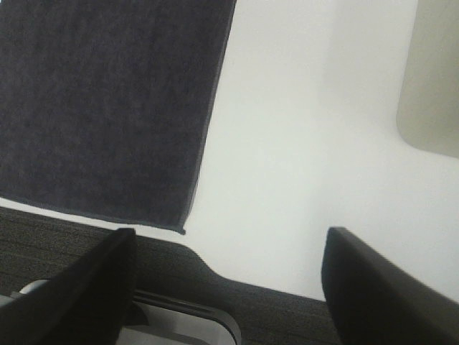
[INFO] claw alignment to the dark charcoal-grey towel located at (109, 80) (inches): 5.5 to the left / 0.2 up
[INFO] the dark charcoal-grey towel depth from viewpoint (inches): 17.4
